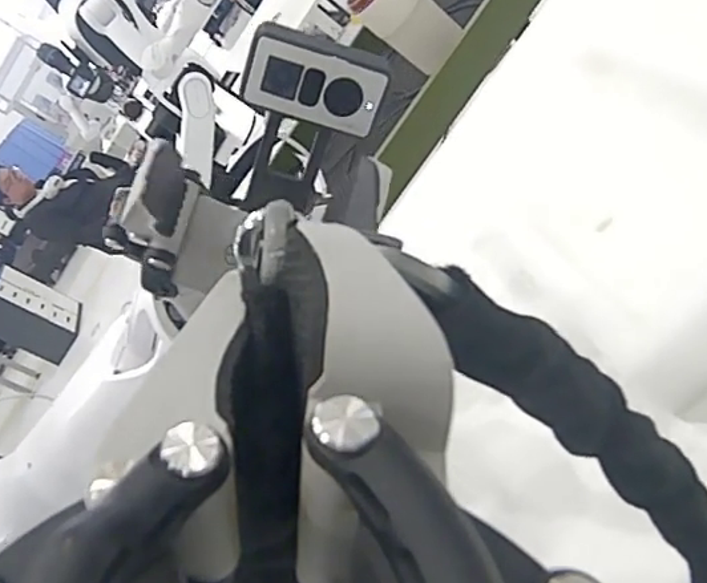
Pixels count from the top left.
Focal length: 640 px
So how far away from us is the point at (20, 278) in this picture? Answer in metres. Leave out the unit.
4.134
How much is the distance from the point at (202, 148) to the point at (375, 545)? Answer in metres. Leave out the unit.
2.388
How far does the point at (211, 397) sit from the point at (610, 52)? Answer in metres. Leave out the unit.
0.465
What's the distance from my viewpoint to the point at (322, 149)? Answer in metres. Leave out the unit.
0.294
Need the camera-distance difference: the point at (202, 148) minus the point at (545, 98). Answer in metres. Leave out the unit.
1.789
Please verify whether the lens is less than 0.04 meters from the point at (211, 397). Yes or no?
No
